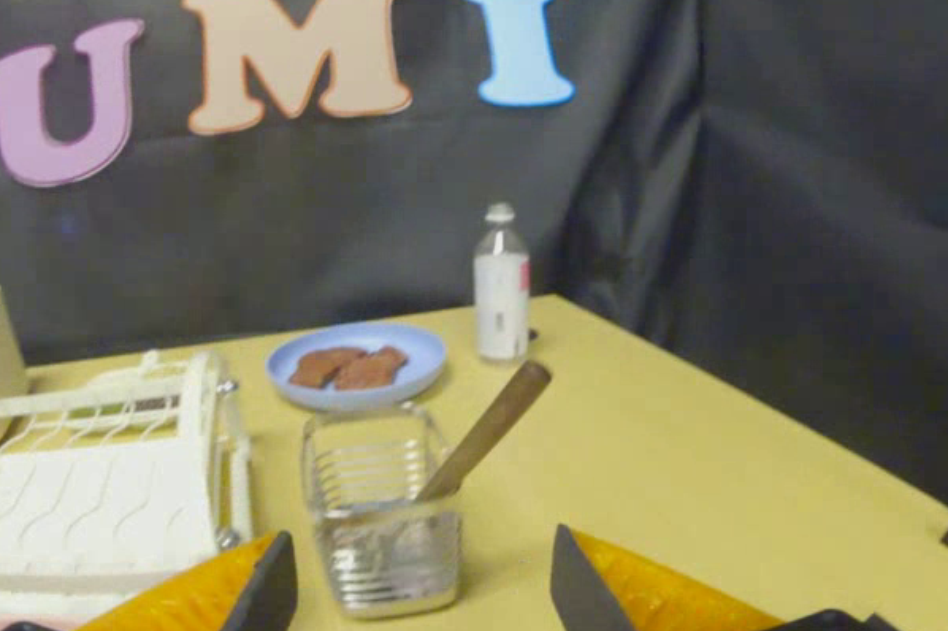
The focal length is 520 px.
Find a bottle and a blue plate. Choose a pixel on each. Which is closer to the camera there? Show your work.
Bottle: at (498, 256), depth ≈ 52.6 cm
Blue plate: at (363, 335), depth ≈ 62.6 cm
Compare the depths: 52.6 < 62.6
Closer to the camera: bottle
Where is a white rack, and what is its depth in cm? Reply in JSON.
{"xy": [40, 525], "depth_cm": 28.5}
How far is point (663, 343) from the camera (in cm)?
92.7
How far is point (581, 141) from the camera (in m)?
0.776
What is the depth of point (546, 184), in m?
0.793
